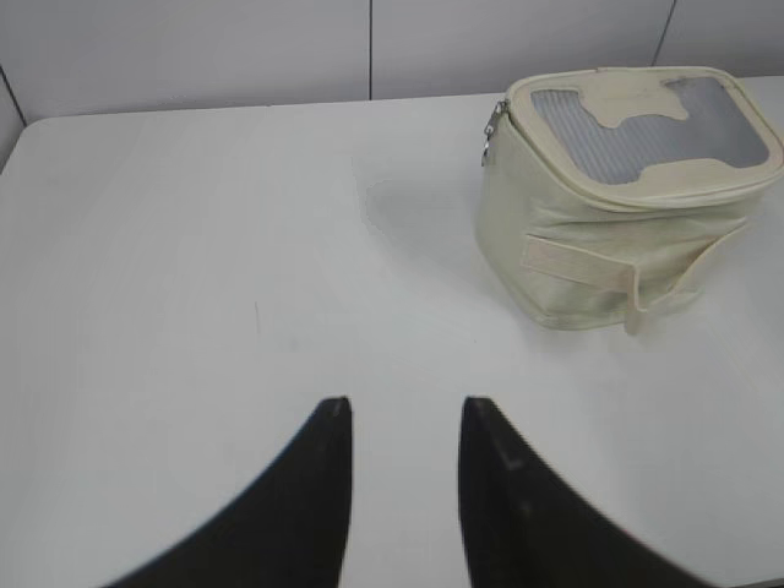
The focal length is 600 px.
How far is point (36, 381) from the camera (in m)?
0.422
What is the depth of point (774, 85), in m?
0.760
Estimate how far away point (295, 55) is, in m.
0.693
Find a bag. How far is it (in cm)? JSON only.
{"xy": [613, 234], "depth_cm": 40.7}
